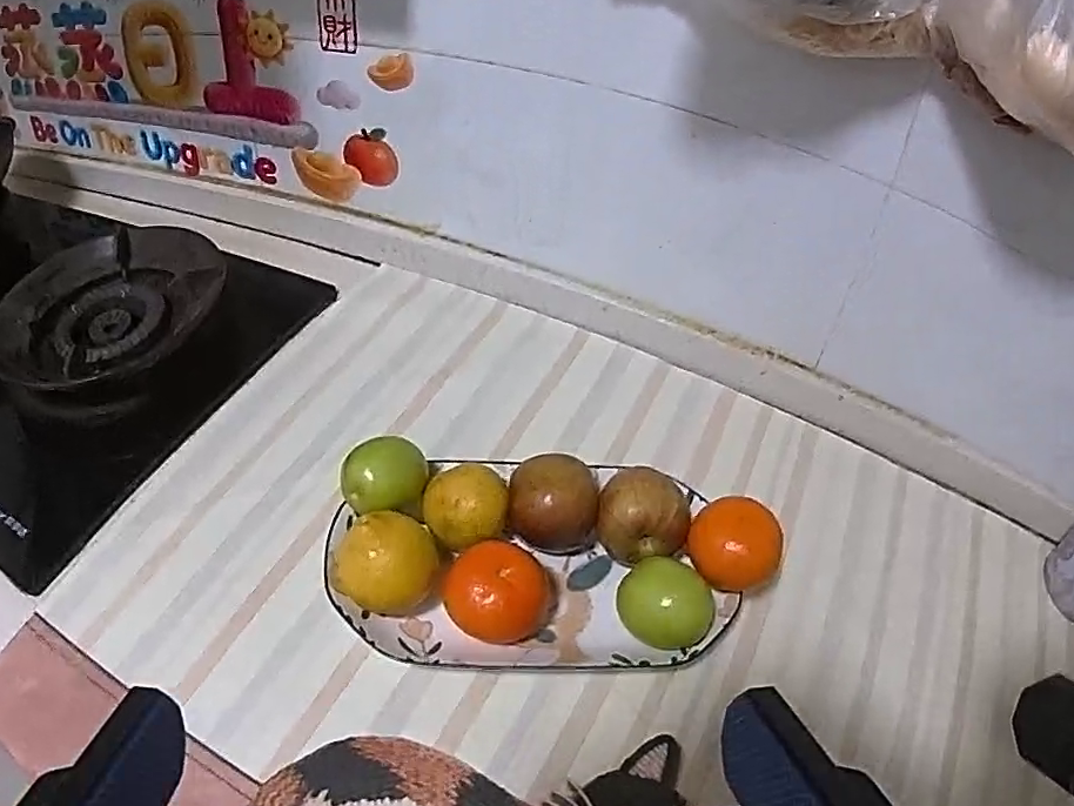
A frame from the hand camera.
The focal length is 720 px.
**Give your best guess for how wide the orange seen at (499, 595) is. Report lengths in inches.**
2.6 in

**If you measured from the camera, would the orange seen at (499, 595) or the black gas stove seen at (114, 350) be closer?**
the orange

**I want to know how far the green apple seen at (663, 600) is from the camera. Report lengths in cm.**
42.1 cm

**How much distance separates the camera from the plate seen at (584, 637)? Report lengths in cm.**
45.6 cm

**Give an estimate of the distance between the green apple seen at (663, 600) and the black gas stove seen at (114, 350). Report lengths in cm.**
50.7 cm

